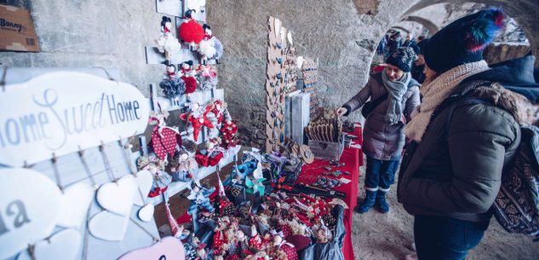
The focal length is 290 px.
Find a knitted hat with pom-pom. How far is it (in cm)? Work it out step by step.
Location: (462, 40)
Edge pixels: (427, 64), (502, 14)
Span in the image = √((502 − 427)² + (64 − 14)²) = 90 px
True span ≈ 38.9 cm
Depth = focal length × true span / span in the image = 290 × 38.9 / 90 = 125.3 cm
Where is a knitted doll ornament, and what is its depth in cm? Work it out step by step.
Location: (167, 39)
Edge pixels: (164, 16), (169, 59)
Span in the image = √((169 − 164)² + (59 − 16)²) = 43 px
True span ≈ 19.1 cm
Depth = focal length × true span / span in the image = 290 × 19.1 / 43 = 128.8 cm
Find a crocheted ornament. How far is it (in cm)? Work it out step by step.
Location: (191, 30)
Edge pixels: (186, 12), (196, 43)
Span in the image = √((196 − 186)² + (43 − 12)²) = 33 px
True span ≈ 15.9 cm
Depth = focal length × true span / span in the image = 290 × 15.9 / 33 = 139.7 cm
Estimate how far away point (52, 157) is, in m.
0.84
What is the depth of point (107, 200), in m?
0.95
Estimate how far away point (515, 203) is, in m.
1.20
